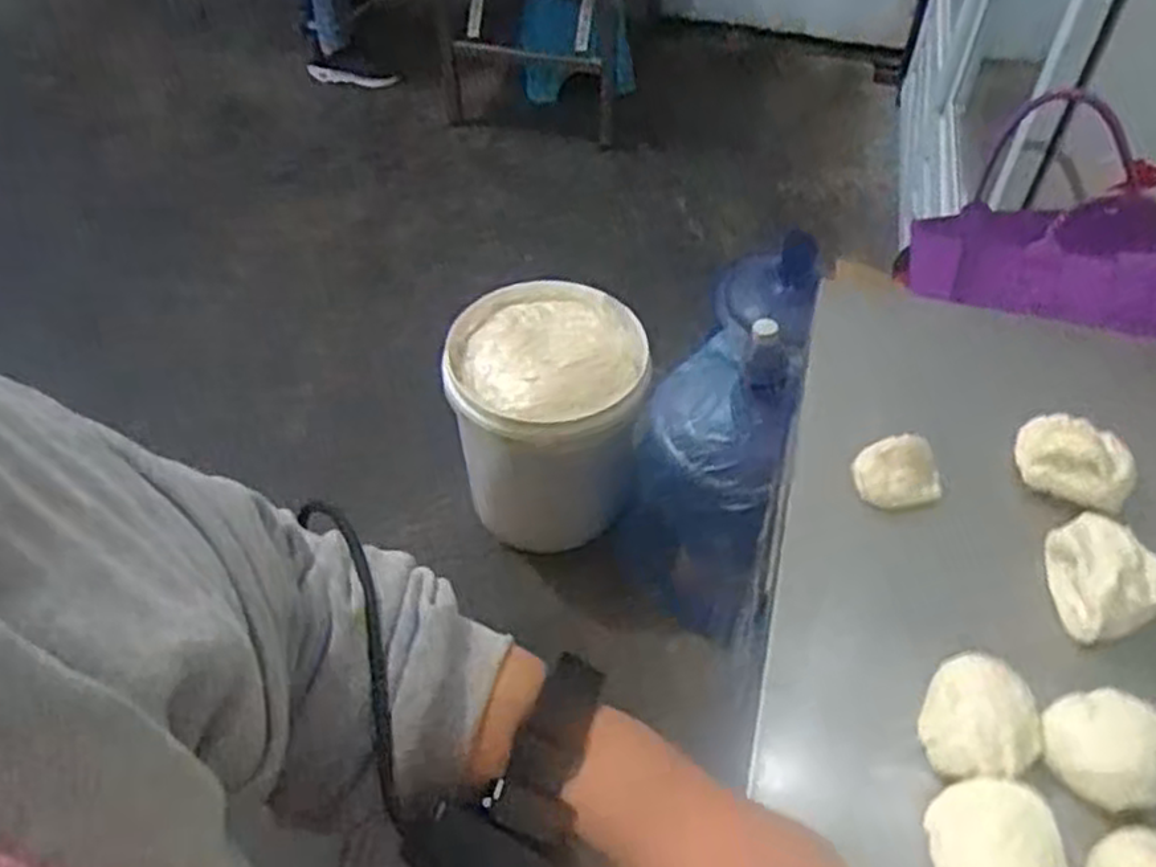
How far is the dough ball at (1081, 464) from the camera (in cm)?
68.3
